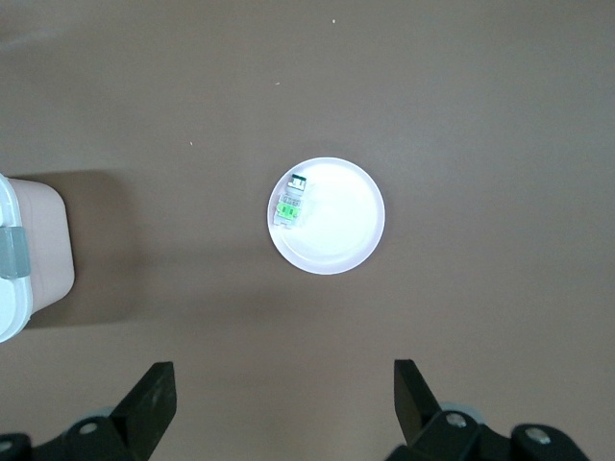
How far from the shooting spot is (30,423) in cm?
64.7

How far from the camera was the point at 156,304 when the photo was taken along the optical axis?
2.041ft

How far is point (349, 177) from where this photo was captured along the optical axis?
58.9cm

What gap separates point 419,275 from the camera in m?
0.606

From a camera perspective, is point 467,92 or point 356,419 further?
point 356,419

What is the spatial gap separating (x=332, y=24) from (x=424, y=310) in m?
0.478

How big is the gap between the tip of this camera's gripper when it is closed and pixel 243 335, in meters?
0.484

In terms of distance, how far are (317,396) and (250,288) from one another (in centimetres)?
21.7

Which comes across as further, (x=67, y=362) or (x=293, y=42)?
(x=67, y=362)

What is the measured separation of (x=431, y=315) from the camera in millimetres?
612

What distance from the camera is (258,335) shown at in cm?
62.3

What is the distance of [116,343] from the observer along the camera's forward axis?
630 millimetres

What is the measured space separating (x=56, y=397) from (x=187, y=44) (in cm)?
63.7

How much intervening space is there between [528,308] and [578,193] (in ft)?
0.658

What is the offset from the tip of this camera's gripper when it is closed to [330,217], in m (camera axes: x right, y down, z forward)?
(0.043, -0.083, 0.436)

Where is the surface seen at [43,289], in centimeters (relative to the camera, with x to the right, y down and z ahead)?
(-37.5, 8.1, 52.0)

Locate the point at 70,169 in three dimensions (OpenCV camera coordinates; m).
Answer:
(-0.392, -0.103, 0.604)

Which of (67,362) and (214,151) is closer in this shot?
(214,151)

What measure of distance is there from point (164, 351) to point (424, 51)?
647 millimetres

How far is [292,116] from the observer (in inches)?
23.15

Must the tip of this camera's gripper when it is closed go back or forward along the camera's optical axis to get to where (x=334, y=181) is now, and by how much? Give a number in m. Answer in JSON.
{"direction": "forward", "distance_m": 0.429}

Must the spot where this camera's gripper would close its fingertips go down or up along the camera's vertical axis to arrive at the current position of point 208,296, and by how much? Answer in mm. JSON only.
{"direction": "down", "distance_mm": 47}

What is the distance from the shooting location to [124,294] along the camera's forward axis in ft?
2.039

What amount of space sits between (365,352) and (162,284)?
357mm

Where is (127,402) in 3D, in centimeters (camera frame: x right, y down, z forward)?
(-5.8, 5.4, 11.7)
